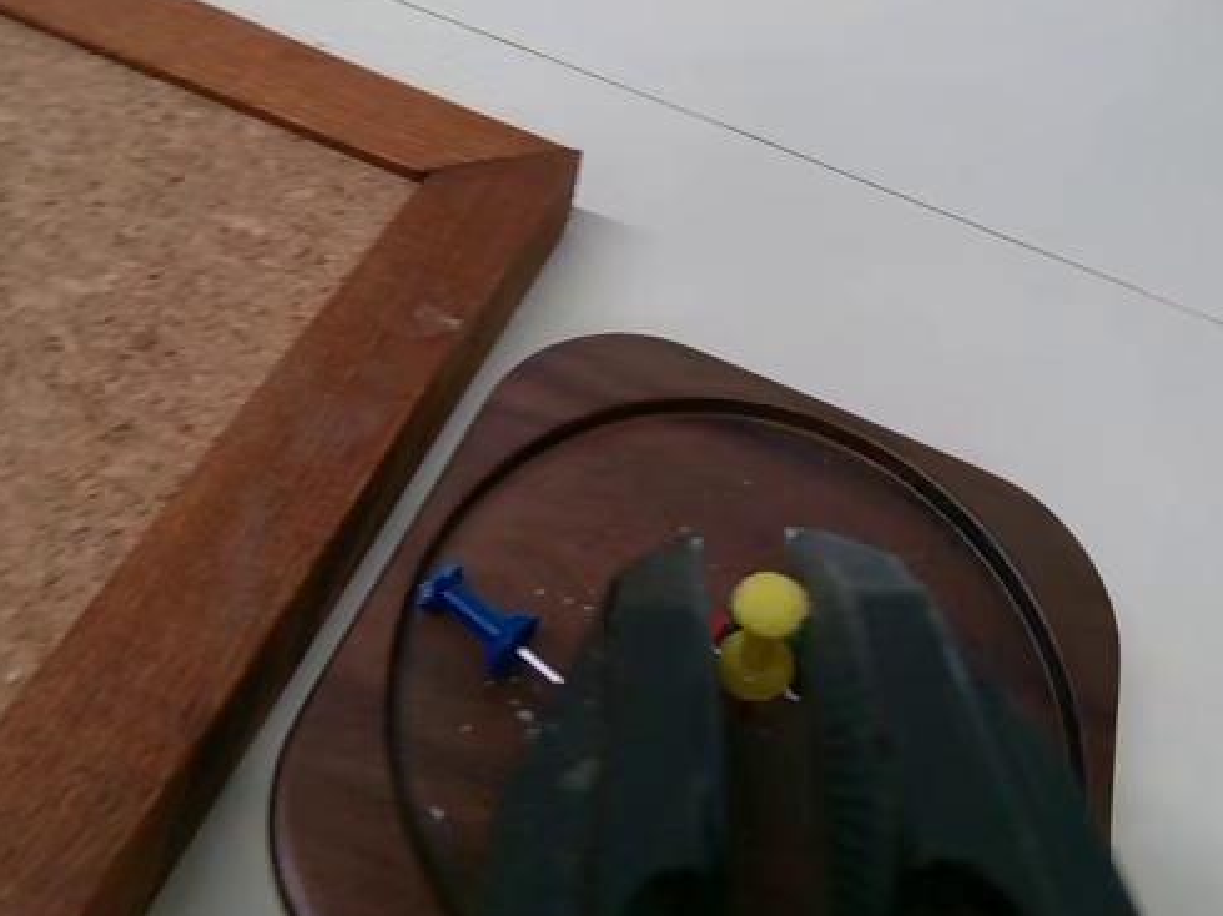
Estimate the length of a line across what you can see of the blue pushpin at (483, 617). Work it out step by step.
Real size ≈ 1.7 cm
Edges: (439, 573), (542, 675)
Size in the image = sqrt((542 - 439)^2 + (675 - 573)^2) = 145 px
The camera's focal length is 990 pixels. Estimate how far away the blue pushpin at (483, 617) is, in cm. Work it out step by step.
Distance = focal length * real size / size in the image = 990 * 1.7 / 145 = 11.6 cm
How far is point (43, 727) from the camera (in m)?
0.094
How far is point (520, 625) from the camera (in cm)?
11.2
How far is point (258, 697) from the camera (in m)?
0.106
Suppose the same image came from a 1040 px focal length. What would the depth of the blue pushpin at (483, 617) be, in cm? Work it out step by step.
Distance = focal length * real size / size in the image = 1040 * 1.7 / 145 = 12.2 cm
